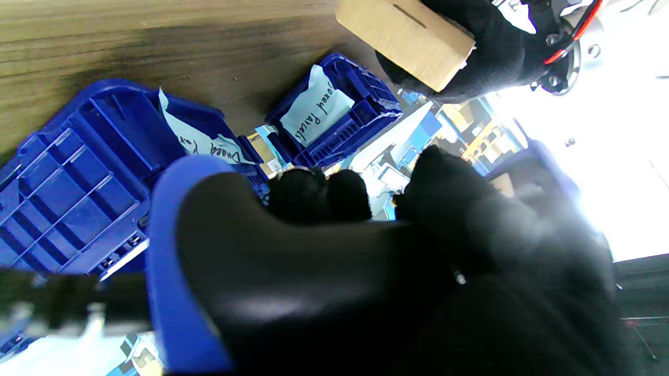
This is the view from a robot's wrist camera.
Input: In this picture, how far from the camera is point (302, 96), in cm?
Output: 51.7 centimetres
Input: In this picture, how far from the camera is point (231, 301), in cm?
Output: 6.5 centimetres
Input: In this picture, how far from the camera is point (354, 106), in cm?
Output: 49.8 centimetres
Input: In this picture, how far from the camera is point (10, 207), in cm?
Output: 22.0 centimetres
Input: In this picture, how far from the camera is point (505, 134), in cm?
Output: 112.2 centimetres
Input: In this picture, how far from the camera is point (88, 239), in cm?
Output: 22.6 centimetres
